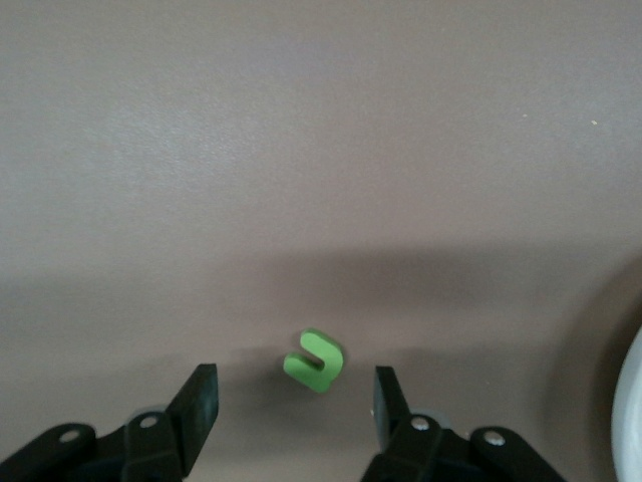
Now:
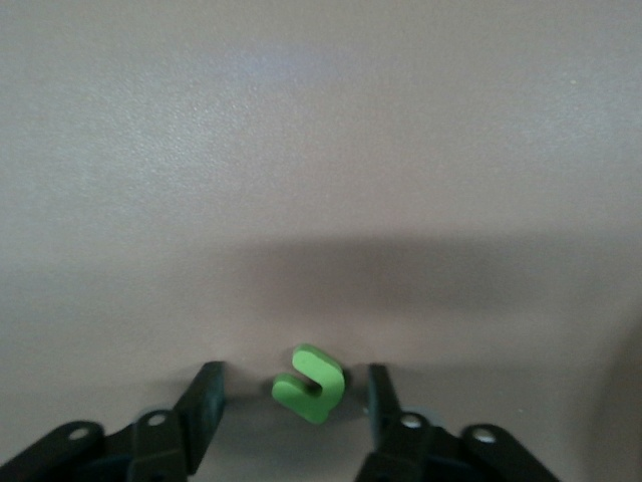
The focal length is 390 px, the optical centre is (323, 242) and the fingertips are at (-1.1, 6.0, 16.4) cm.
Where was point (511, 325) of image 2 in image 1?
[480, 313]
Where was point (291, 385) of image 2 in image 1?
[299, 361]
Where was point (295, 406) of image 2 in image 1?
[302, 378]
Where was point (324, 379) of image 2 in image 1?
[326, 356]
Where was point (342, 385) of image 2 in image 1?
[341, 360]
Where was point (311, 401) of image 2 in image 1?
[315, 374]
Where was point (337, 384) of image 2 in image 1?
[337, 359]
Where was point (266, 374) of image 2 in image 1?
[278, 351]
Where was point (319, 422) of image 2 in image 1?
[322, 391]
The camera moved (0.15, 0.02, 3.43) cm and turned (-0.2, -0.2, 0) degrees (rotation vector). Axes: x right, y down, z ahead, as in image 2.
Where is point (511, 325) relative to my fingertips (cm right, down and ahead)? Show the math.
In image 1: (480, 313)
Lens distortion: small
Corrected for the turn = (480, 313) rotated by (0.2, 0.2, 0) degrees = (481, 312)
Parallax in x = 481 - 511 = -30 px
Pixels from centre = 481 - 323 = 158 px
Depth = (focal length · move right - pixels from centre · move ahead) / parallax = (390 · 0.15 - 158 · 3.43) / (-30) = (58.5 - 541.94) / (-30) = -483.44 / (-30) = 16.1 cm
Right of the camera = (x - centre x) · depth / focal length = (511 - 323) · 16.1 / 390 = 7.8 cm
Down from the camera = (y - centre y) · depth / focal length = (325 - 242) · 16.1 / 390 = 3.4 cm
From the fingertips = (right, down, depth) - fingertips = (7.8, 3.4, 16.1) - (-1.1, 6.0, 16.4) = (8.9, -2.6, -0.3) cm
Between the fingers? no
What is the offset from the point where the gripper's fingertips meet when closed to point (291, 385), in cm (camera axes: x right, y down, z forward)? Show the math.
In image 1: (299, 361)
Lens distortion: small
Corrected for the turn = (299, 361) rotated by (0.2, 0.2, 0) degrees = (300, 359)
Parallax in y = 359 - 385 = -26 px
Pixels from centre = 359 - 242 = 117 px
Depth = (focal length · move down - pixels from centre · move ahead) / parallax = (390 · 0.02 - 117 · 3.43) / (-26) = (7.8 - 401.31) / (-26) = -393.51 / (-26) = 15.1 cm
Right of the camera = (x - centre x) · depth / focal length = (291 - 323) · 15.1 / 390 = -1.2 cm
Down from the camera = (y - centre y) · depth / focal length = (385 - 242) · 15.1 / 390 = 5.5 cm
From the fingertips = (right, down, depth) - fingertips = (-1.2, 5.5, 15.1) - (-1.1, 6.0, 16.4) = (-0.1, -0.5, -1.3) cm
Between the fingers? yes
